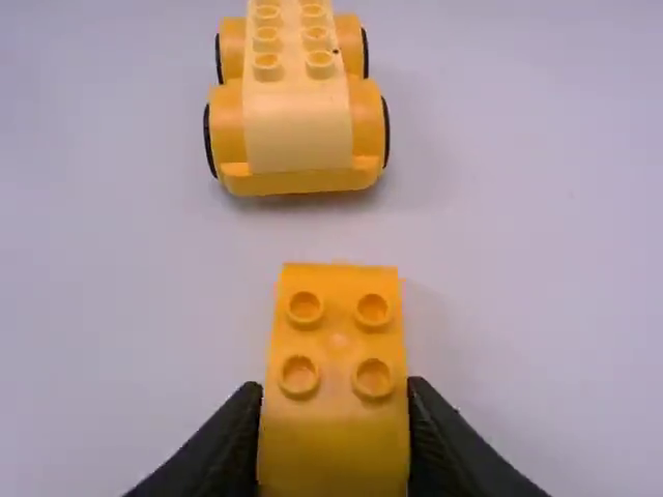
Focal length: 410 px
The distance from the fingertips to the block at (337,335) is 0.017 m.
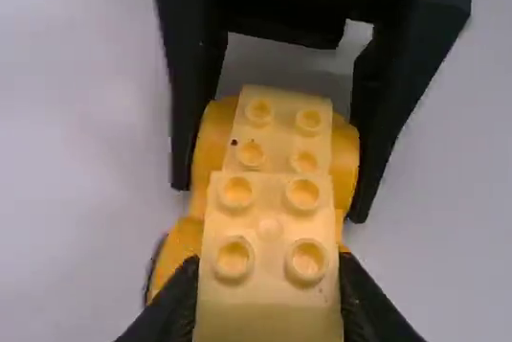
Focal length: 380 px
The distance from the fingertips to the pale yellow block at (270,330) is 0.018 m.
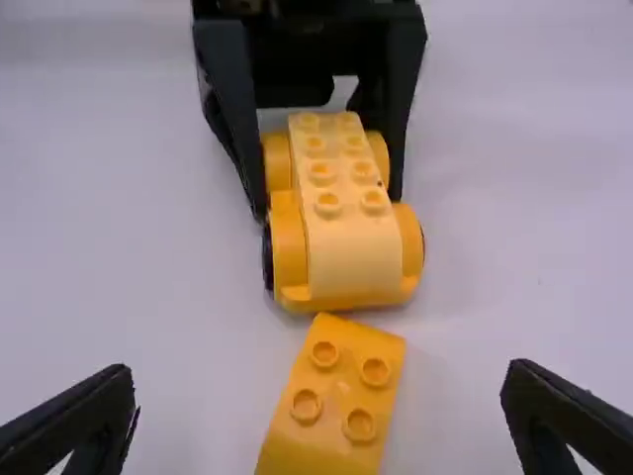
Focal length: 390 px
The distance from the fingertips to the loose block at (332,397) is 0.026 m.
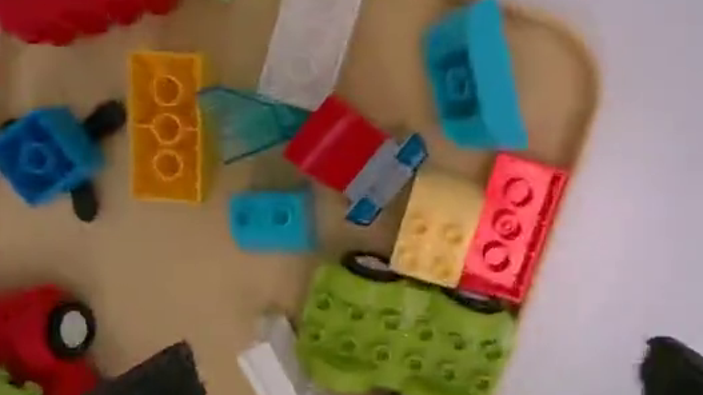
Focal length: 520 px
The distance from the fingertips to the orange block at (166,128) is 0.186 m.
